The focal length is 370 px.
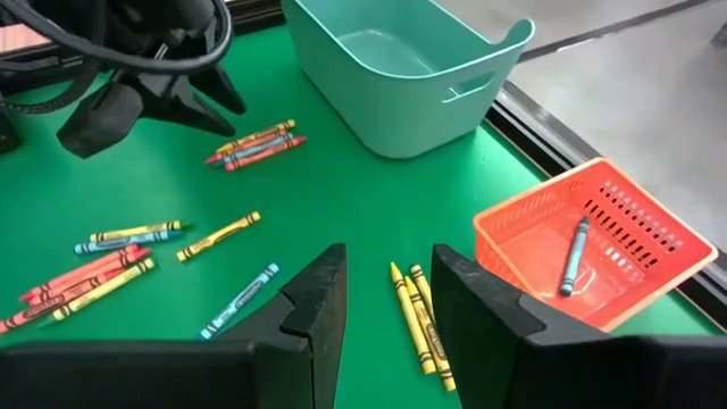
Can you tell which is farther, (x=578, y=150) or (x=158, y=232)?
(x=578, y=150)

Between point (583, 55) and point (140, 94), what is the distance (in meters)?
2.465

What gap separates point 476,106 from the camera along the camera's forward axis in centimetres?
37.4

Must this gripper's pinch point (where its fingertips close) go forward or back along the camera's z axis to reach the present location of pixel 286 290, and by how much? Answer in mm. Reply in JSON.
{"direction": "back", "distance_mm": 33}

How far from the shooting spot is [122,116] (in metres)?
0.220

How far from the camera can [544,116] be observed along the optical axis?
1766 mm

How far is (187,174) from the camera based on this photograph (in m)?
0.385

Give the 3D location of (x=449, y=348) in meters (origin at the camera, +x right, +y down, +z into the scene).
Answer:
(0.022, 0.036, 0.091)

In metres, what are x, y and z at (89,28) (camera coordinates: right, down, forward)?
(-0.166, -0.106, 0.226)

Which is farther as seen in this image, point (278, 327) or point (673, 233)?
point (673, 233)

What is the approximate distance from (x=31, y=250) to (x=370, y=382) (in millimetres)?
319

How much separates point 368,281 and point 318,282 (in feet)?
0.797

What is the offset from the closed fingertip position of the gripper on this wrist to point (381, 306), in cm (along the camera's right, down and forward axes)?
(0.7, 6.7, 19.5)

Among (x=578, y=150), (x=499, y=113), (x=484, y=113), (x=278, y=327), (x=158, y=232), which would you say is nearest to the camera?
(x=278, y=327)

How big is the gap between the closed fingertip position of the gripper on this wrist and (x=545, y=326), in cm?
5.1

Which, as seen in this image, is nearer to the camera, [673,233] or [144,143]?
[673,233]

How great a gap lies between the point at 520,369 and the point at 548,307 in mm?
15

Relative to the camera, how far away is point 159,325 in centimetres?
29.0

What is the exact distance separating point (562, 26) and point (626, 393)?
2.796 meters

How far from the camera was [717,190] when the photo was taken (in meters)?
1.506

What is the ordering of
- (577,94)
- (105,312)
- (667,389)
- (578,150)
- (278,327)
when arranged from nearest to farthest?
(667,389) → (278,327) → (105,312) → (578,150) → (577,94)

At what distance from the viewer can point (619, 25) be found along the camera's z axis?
7.580ft

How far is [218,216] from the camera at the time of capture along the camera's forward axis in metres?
0.354

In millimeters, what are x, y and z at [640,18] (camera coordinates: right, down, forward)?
(1814, -1184, 2369)

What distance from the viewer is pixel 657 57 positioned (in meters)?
2.097

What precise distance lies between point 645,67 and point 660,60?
0.442 feet

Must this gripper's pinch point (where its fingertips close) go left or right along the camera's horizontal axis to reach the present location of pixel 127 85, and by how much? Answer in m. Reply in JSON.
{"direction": "left", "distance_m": 0.153}
